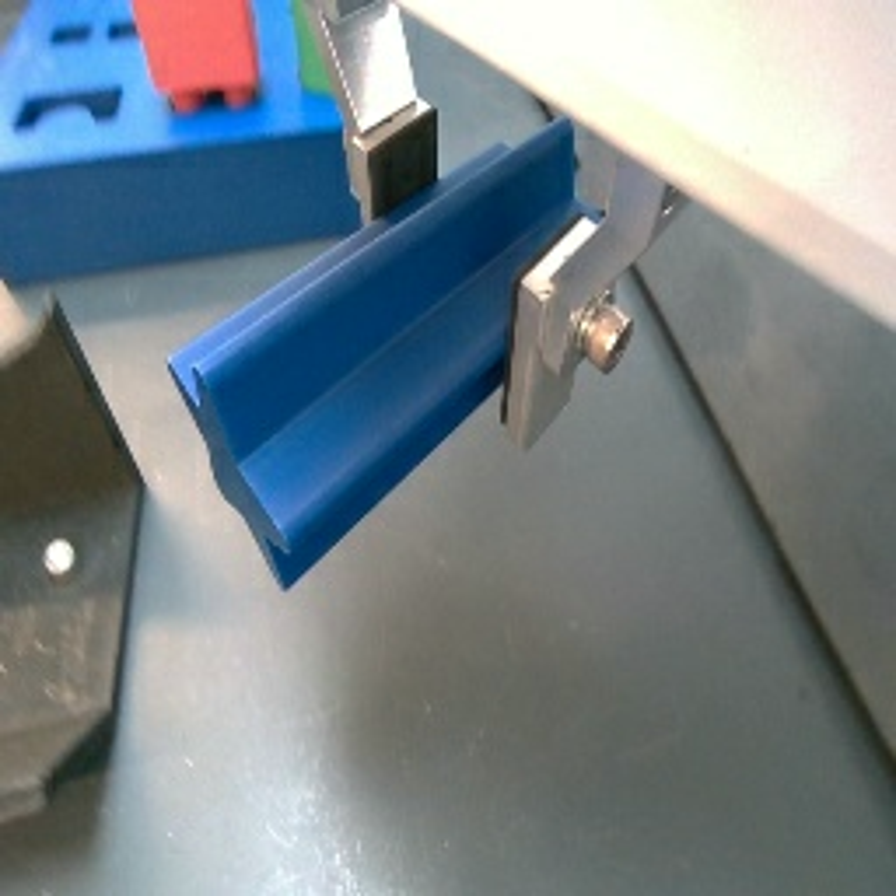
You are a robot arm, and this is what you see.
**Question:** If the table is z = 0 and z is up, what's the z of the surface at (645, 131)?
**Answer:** Its height is 15.8 centimetres.

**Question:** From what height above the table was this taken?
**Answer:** The camera is at 18.7 centimetres.

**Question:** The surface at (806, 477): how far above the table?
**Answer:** Its height is 2.2 centimetres.

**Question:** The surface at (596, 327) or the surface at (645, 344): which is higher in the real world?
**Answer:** The surface at (596, 327) is higher.

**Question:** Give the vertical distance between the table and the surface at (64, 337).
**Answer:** Its height is 6.5 centimetres.

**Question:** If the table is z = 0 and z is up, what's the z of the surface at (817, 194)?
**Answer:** Its height is 16.0 centimetres.

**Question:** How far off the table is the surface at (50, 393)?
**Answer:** Its height is 4.9 centimetres.

